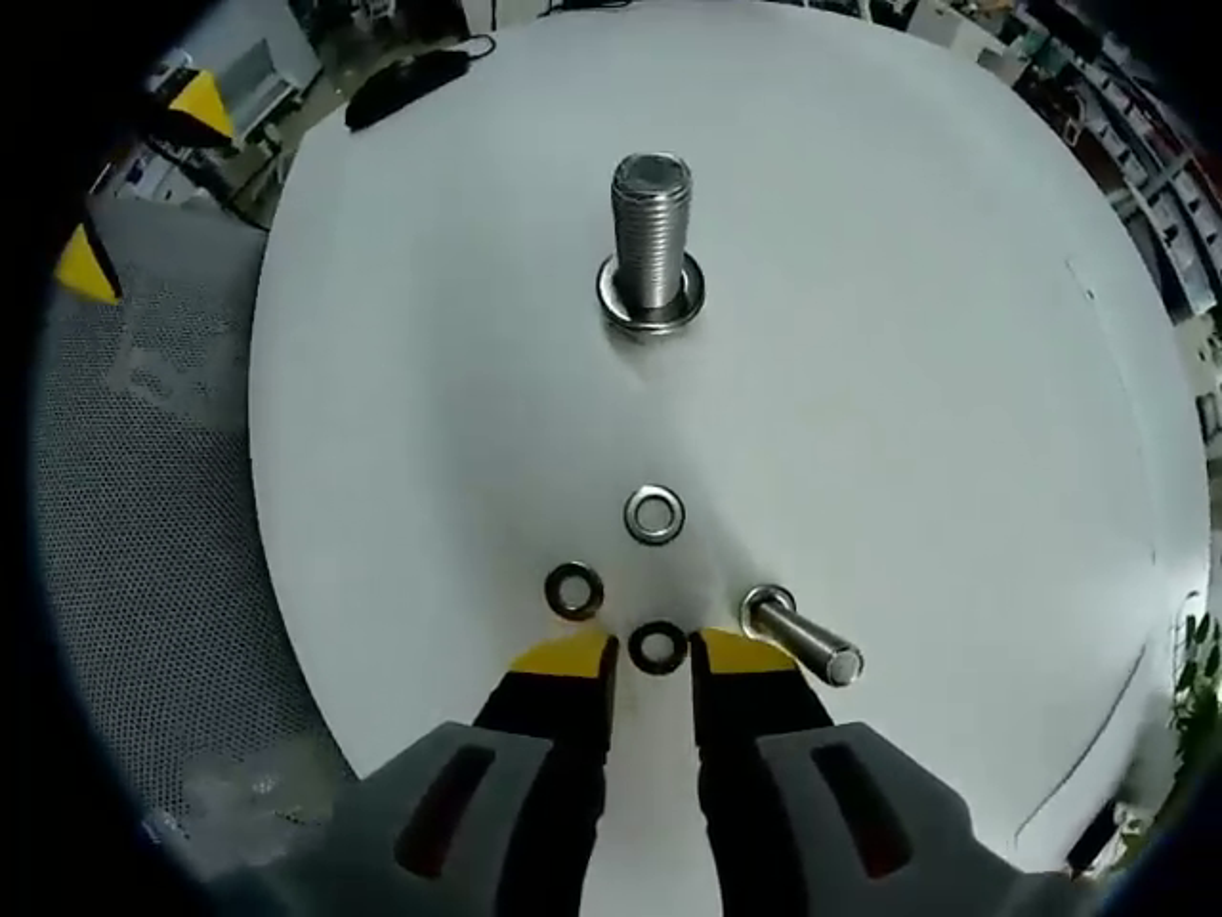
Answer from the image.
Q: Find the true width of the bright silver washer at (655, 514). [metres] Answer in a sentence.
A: Measured across, the bright silver washer at (655, 514) comes to 0.020 metres.
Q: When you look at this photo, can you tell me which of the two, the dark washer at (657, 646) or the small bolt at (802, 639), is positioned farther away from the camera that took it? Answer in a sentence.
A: Of the two, the dark washer at (657, 646) and the small bolt at (802, 639), the farther is the dark washer.
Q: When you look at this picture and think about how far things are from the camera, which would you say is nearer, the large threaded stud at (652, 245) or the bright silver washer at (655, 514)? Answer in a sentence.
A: Comparing the large threaded stud at (652, 245) with the bright silver washer at (655, 514), the nearer to the camera is the large threaded stud.
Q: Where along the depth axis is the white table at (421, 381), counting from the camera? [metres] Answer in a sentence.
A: The white table at (421, 381) lies at roughly 0.140 metres from the camera.
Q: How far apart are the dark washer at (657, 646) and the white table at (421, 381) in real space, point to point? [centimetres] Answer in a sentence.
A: The actual distance between the dark washer at (657, 646) and the white table at (421, 381) is close to 13.0 centimetres.
